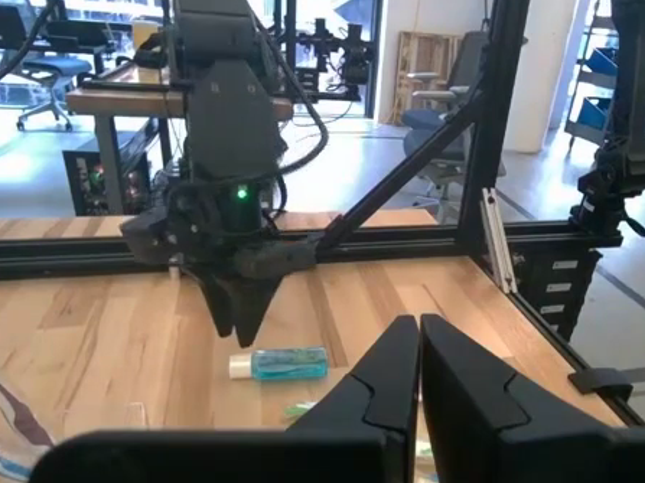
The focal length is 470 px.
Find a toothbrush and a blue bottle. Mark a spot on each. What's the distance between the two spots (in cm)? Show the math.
Toothbrush: at (19, 418), depth ≈ 25.0 cm
Blue bottle: at (269, 364), depth ≈ 43.2 cm
Difference across the image ≈ 9.3 cm
Depth difference = 43.2 − 25.0 = 18.2 cm
Total distance = √(difference across the image² + depth difference²) = √(9.3² + 18.2²) = 20.4 cm
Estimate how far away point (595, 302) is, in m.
2.163
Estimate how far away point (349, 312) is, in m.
0.548
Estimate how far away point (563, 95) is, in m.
4.076
